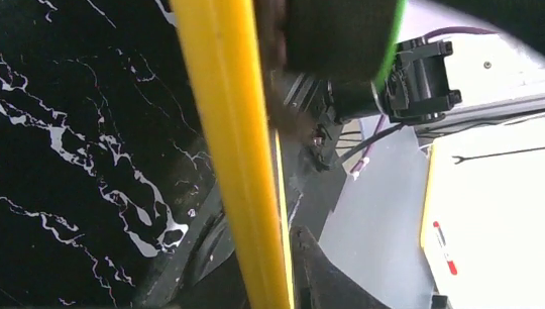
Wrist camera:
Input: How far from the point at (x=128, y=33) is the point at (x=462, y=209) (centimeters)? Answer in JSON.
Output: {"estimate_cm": 89.7}
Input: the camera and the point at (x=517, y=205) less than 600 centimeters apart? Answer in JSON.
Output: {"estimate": true}
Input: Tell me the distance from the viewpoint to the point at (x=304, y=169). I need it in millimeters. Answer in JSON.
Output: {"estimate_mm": 454}
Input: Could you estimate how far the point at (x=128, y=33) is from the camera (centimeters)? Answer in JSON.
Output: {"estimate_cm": 29.5}
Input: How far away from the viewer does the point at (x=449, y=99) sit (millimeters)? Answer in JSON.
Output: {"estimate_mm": 412}
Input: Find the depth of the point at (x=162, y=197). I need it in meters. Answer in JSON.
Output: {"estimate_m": 0.298}
